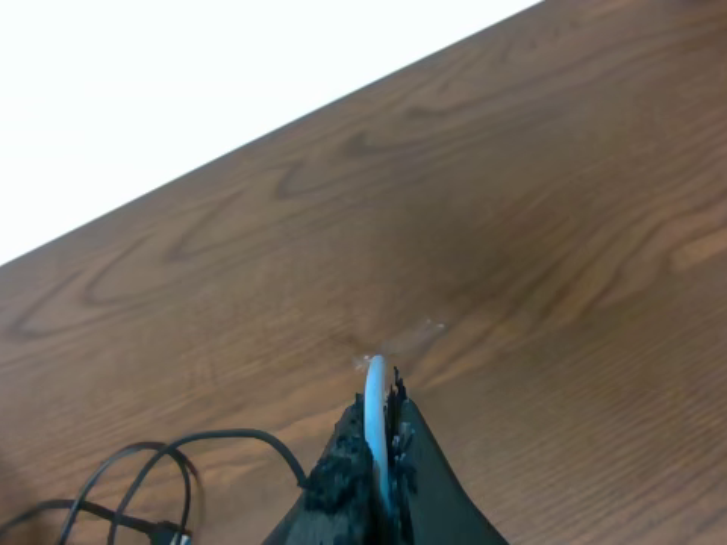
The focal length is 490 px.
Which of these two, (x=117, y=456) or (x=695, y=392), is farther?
(x=117, y=456)

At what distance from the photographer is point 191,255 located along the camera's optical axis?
0.53m

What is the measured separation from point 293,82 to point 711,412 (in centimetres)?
48.7

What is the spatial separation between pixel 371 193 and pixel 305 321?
14.8 centimetres

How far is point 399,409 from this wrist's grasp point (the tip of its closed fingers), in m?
0.01

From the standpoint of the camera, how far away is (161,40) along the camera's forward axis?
452 millimetres

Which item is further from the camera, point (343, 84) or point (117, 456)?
point (343, 84)

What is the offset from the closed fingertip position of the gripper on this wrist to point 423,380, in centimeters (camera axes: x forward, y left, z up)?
(30.6, -4.8, -5.4)

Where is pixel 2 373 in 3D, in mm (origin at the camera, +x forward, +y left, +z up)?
(521, 382, -107)

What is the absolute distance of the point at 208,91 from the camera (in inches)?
20.14

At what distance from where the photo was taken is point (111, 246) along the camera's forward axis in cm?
56.3

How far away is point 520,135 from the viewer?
0.48 m

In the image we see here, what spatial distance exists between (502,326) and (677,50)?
1.118 ft

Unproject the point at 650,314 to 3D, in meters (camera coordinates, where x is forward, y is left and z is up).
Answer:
(0.377, -0.223, -0.032)

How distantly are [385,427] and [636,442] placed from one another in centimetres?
33.4

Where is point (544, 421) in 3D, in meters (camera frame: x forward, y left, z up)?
(0.364, -0.135, -0.111)

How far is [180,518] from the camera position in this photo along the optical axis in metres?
0.40

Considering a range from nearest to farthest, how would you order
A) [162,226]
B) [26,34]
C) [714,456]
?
1. [714,456]
2. [26,34]
3. [162,226]

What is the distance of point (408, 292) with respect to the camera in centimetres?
43.9

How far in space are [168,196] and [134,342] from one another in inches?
7.06

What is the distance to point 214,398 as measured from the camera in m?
0.44

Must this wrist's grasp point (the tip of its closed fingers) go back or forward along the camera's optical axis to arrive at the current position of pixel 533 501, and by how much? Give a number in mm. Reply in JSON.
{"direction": "forward", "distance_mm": 248}

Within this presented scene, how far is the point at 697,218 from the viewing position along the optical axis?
15.75 inches

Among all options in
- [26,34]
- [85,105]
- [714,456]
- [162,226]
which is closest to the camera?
[714,456]

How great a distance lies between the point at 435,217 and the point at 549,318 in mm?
141

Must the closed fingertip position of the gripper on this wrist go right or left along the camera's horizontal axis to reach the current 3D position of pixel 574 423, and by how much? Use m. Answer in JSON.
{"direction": "right", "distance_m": 0.154}
